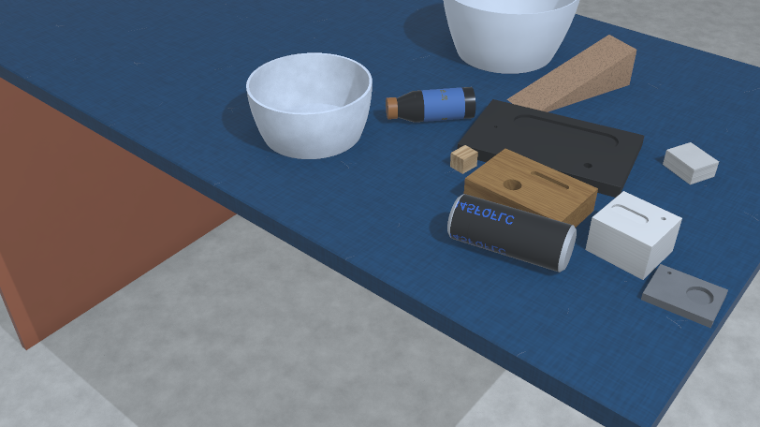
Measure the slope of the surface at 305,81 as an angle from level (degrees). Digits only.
78
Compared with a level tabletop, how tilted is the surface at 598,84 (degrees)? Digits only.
90
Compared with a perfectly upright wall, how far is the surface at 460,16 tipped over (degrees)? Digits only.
9
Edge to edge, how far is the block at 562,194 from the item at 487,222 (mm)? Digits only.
5
